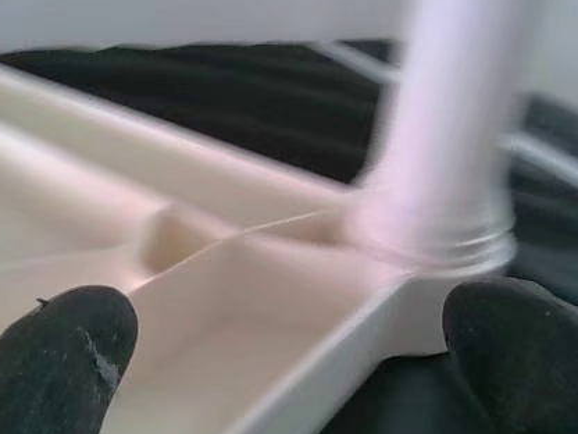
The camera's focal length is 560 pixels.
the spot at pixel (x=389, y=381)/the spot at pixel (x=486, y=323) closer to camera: spot at pixel (x=486, y=323)
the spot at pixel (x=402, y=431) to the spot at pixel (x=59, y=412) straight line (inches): 6.6
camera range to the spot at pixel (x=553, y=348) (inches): 2.9
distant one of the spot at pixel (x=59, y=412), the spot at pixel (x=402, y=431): spot at pixel (x=402, y=431)
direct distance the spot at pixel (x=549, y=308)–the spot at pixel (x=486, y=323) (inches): 0.4
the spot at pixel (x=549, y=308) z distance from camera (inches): 3.1
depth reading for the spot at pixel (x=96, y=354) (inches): 3.1
